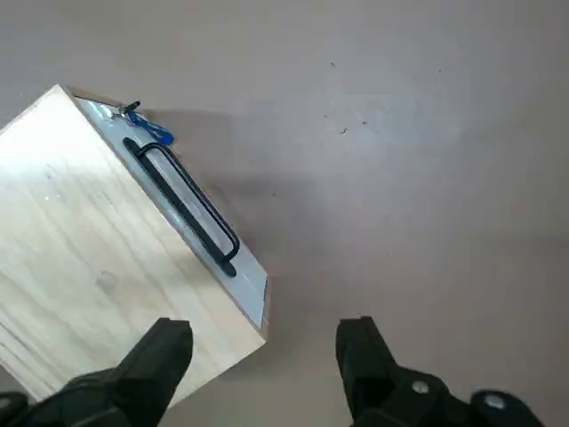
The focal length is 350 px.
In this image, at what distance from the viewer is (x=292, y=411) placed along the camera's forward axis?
25.38 inches

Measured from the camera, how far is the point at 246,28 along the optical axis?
52.0cm

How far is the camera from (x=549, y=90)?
1.756 ft

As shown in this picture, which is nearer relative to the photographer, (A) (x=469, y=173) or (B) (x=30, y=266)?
(B) (x=30, y=266)

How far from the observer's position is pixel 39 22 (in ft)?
1.70

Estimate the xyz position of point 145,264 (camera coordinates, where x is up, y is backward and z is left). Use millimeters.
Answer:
(-51, -371, 153)

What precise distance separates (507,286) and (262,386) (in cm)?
47.3

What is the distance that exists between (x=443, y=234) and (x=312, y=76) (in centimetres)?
33.7

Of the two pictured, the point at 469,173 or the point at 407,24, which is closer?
the point at 407,24

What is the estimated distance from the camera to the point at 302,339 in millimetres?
616

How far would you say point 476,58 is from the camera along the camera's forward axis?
0.53 metres

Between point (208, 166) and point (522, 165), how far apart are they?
0.51 meters

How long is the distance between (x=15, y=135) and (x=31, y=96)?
252mm

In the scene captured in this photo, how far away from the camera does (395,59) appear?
1.730 feet

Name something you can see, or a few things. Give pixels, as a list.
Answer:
- black handle [200,200]

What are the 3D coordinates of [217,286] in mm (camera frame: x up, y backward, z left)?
(-75, -377, 77)

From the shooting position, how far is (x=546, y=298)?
0.60 m
